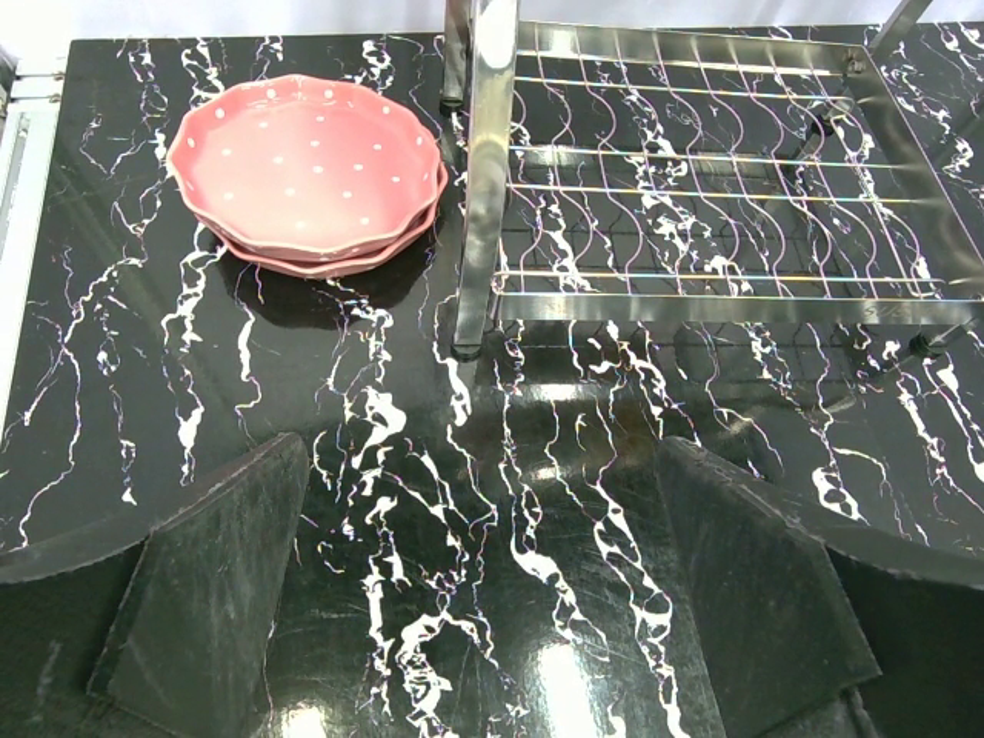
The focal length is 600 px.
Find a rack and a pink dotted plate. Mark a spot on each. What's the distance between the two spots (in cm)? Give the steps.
Rack: at (664, 176), depth ≈ 54.4 cm
Pink dotted plate: at (305, 168), depth ≈ 46.2 cm
Gap across the image ≈ 30.3 cm
Depth gap = 54.4 − 46.2 = 8.2 cm
Straight-line distance = √(gap across the image² + depth gap²) = √(30.3² + 8.2²) = 31.4 cm
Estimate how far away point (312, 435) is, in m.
0.395
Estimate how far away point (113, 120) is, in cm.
50.3
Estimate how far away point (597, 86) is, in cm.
58.9
